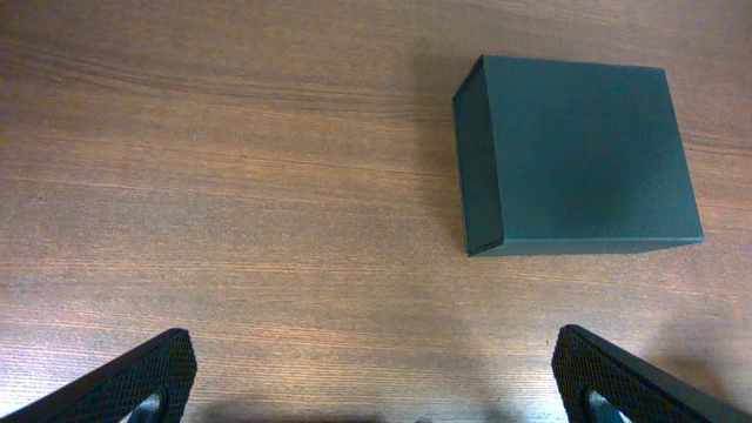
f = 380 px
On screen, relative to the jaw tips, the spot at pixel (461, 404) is lower.
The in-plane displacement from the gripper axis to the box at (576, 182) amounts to 0.18 m to the right and 0.05 m down.
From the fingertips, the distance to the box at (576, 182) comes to 0.31 m.
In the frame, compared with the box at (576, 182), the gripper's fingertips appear lower.
